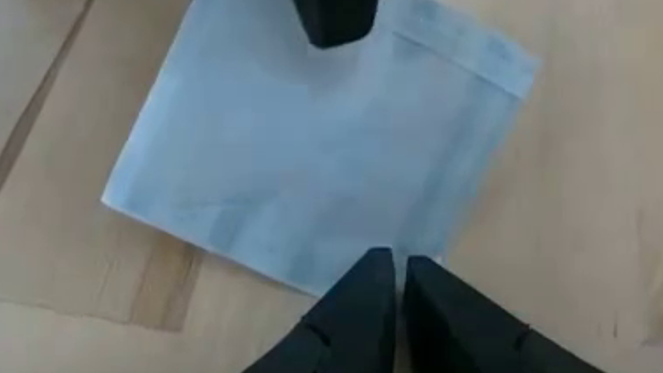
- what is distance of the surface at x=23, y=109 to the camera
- Roughly 125 mm
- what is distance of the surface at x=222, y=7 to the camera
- Roughly 105 mm
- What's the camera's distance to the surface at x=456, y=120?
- Roughly 112 mm
